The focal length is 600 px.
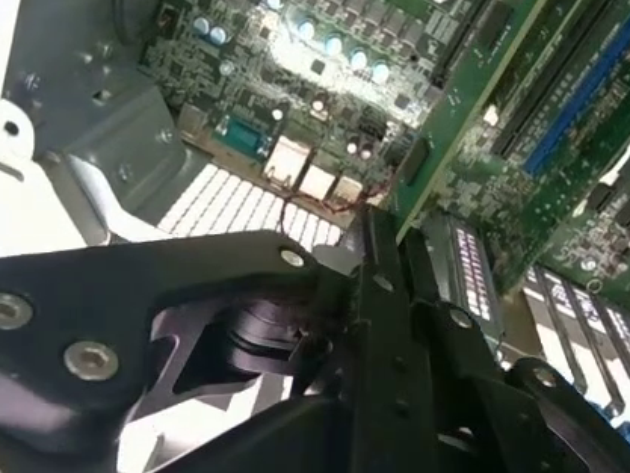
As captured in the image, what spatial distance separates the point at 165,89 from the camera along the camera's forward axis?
1.068ft

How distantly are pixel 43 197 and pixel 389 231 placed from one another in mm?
114

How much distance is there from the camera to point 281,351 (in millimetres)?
112

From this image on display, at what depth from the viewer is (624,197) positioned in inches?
12.52

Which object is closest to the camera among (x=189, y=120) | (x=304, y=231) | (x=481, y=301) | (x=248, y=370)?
(x=248, y=370)

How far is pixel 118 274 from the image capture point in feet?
0.290

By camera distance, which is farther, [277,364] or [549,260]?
[549,260]

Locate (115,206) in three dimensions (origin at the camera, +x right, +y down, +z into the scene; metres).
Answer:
(-0.067, -0.010, 0.207)

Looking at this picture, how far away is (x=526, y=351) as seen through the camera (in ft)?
0.803

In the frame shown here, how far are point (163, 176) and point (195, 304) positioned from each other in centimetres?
17.7

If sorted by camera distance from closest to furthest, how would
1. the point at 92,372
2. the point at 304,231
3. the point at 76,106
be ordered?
the point at 92,372
the point at 76,106
the point at 304,231

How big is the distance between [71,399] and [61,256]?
2.6 cm

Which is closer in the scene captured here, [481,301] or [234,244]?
[234,244]

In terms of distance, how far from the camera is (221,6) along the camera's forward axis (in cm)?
30.4

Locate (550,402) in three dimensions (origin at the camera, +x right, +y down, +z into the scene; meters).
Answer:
(0.044, 0.031, 0.108)

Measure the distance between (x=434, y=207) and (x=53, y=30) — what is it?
0.676ft

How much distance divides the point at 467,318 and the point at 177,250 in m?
0.064

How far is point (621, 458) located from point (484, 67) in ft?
0.326

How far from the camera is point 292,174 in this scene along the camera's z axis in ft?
1.005

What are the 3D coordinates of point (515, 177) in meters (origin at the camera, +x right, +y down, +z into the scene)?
(0.109, -0.032, 0.322)

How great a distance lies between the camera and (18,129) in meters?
0.186

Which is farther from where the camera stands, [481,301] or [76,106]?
[481,301]

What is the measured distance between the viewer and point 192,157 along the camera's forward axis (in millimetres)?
299
